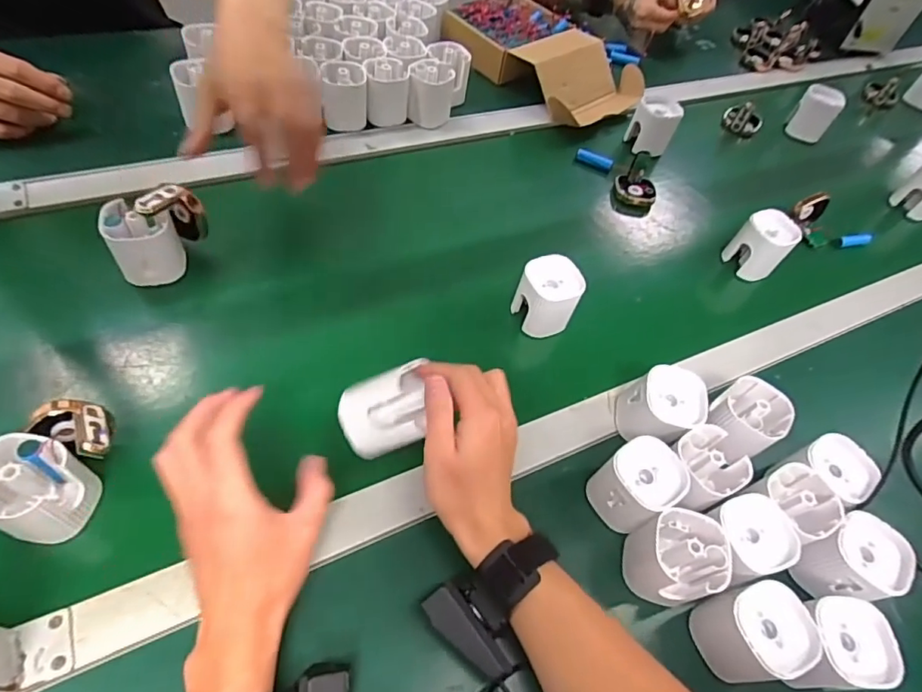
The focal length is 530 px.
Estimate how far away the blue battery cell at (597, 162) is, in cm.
73.7
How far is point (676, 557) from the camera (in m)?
0.37
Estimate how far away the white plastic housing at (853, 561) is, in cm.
41.4
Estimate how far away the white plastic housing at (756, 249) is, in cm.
64.2
